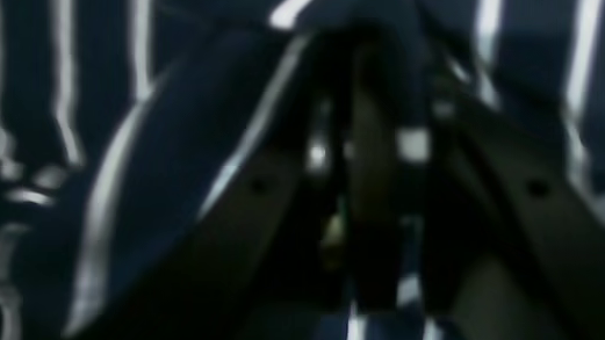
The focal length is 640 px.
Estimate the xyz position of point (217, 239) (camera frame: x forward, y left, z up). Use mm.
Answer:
(76, 9, -8)

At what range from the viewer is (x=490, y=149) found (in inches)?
3.29

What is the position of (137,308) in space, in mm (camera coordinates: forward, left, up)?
(68, 16, -14)

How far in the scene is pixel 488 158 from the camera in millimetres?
82

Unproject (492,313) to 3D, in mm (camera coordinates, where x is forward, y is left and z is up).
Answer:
(80, -25, -19)

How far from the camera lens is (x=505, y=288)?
0.244 feet

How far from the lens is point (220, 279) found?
0.230 ft

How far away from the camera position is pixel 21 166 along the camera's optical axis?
216mm

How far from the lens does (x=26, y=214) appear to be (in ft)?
0.712

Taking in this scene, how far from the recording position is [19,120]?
0.695 ft

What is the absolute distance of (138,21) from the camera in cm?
18.4

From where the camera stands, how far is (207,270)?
0.072 metres
